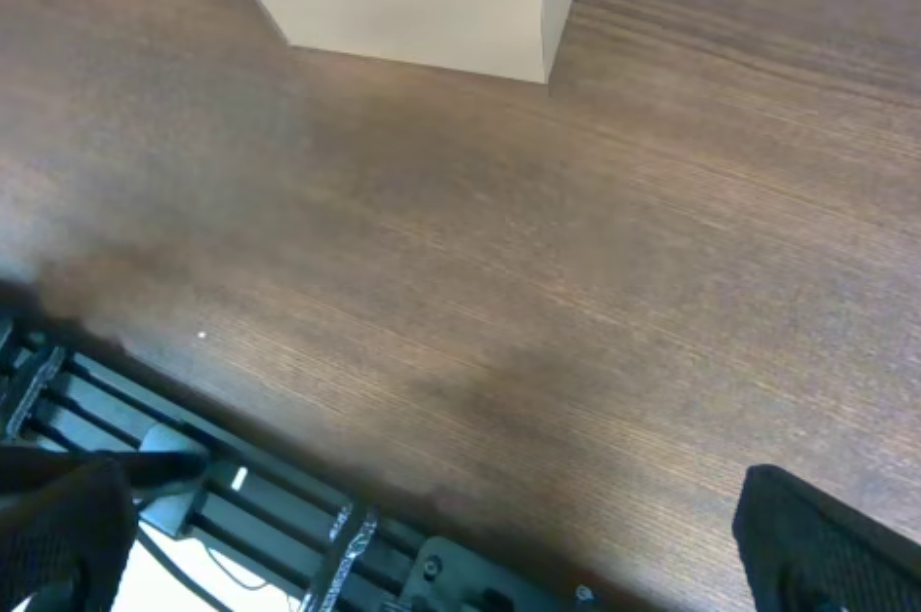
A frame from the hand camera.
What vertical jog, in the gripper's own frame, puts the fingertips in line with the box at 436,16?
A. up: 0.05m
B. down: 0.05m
A.
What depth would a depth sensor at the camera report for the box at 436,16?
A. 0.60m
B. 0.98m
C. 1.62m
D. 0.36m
D.
